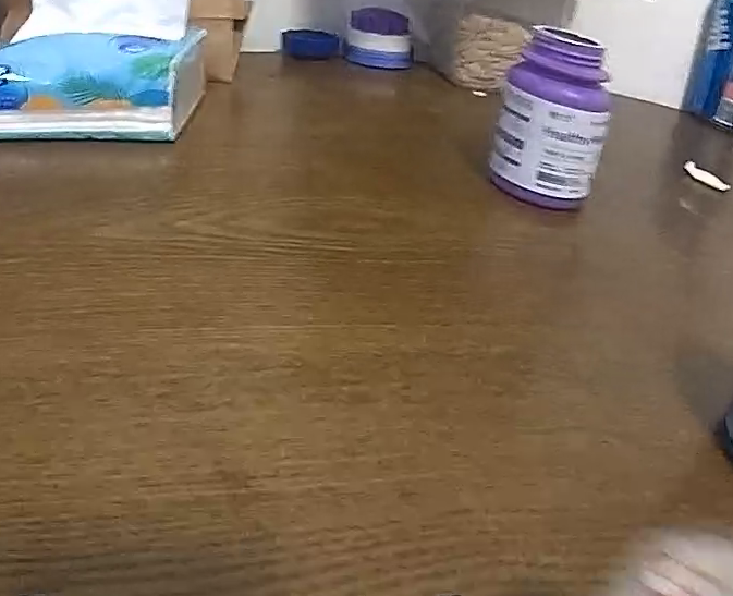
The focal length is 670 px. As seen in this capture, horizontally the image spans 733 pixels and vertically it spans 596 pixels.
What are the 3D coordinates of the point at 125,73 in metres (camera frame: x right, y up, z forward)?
(-0.131, 0.135, 0.358)

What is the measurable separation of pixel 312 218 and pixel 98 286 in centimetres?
11.1

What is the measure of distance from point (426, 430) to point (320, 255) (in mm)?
109

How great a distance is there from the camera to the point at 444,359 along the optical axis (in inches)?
9.92

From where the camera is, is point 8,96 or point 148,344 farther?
point 8,96

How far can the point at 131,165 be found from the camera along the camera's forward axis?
35.8 cm

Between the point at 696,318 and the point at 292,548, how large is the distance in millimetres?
245

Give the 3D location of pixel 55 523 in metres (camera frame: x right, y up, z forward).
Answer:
(-0.087, -0.062, 0.166)

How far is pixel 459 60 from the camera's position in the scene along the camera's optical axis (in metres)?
0.561

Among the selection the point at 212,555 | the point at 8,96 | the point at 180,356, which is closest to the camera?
the point at 212,555

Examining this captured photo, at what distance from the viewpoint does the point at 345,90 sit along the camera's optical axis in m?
0.511

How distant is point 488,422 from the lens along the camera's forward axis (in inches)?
8.95

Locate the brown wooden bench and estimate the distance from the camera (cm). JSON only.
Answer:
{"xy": [135, 351], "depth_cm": 23.0}

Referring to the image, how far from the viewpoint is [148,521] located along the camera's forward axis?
173 millimetres

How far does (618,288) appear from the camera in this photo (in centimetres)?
32.3

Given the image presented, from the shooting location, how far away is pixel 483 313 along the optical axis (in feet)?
0.926

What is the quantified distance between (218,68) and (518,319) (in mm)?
331

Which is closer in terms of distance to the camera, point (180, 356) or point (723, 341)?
point (180, 356)
